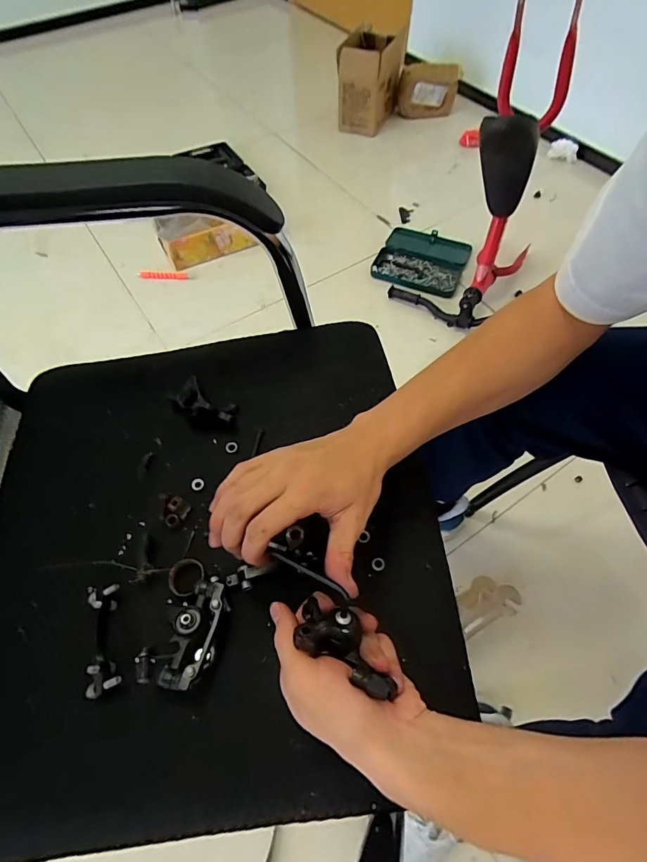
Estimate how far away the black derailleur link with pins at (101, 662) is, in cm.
36.2
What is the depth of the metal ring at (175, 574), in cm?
38.6
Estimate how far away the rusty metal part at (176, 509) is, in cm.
42.2
